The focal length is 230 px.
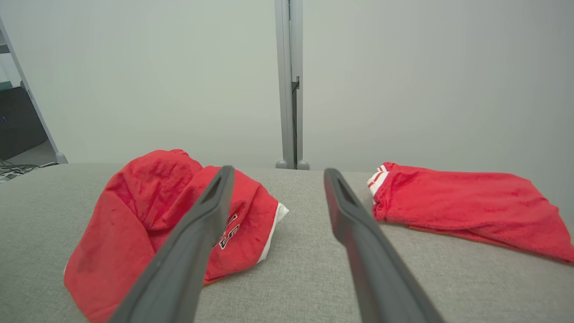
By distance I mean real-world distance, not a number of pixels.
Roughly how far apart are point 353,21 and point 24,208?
75.8cm

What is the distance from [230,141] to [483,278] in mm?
684

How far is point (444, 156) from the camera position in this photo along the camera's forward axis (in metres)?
0.664

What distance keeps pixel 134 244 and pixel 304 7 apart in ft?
1.984

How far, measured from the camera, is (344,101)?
2.108 ft

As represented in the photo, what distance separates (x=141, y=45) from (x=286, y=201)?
26.61 inches

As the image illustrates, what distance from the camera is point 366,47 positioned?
0.574 metres

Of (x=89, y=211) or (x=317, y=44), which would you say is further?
(x=317, y=44)

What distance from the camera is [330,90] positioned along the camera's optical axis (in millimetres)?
636

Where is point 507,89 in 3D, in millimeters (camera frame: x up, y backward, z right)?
(180, -559, 548)

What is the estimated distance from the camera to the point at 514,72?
21.28 inches

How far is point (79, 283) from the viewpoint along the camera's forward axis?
191 millimetres

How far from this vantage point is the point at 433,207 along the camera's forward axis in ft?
0.913

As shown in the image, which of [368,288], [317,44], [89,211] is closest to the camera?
[368,288]

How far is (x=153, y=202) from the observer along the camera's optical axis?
0.700 ft

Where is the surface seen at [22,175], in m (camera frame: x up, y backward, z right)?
(-0.034, -0.490, -0.619)

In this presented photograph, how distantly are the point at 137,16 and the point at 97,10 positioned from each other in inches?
5.44

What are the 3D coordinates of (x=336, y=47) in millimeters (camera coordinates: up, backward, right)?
(293, -583, 126)

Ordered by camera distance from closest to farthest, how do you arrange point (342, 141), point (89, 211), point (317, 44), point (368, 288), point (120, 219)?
1. point (368, 288)
2. point (120, 219)
3. point (89, 211)
4. point (317, 44)
5. point (342, 141)

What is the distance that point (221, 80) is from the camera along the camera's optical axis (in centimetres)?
67.2

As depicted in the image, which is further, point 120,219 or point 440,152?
point 440,152

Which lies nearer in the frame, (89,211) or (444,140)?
(89,211)

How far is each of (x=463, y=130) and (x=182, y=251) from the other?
0.764 metres
